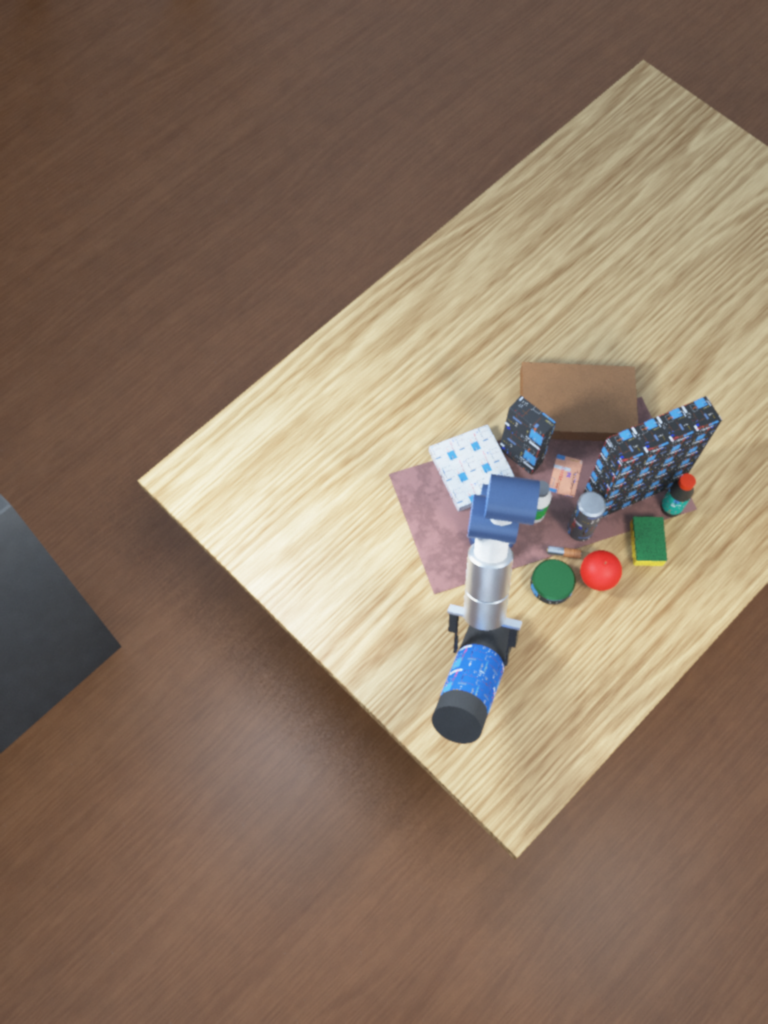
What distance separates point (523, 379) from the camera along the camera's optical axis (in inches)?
88.70

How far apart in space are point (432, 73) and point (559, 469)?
74.24 inches

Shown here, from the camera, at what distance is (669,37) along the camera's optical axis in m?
3.592

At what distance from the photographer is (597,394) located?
7.350ft

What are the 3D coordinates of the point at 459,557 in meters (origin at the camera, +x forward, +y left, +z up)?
(2.138, -0.149, -0.090)

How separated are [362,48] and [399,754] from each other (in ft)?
7.582

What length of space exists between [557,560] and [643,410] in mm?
407

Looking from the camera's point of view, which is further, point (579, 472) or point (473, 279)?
point (473, 279)

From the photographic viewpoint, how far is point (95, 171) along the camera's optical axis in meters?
3.356

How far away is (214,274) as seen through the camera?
321.0 centimetres

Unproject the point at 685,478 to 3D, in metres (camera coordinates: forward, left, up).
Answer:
(2.066, -0.577, 0.064)

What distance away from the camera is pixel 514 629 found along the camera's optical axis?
6.081ft

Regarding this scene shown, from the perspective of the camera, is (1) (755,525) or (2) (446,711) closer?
(2) (446,711)

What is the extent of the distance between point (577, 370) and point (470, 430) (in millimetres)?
258

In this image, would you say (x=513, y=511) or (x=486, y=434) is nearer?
(x=513, y=511)

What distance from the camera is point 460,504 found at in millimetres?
2157

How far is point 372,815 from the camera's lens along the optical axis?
2.604m

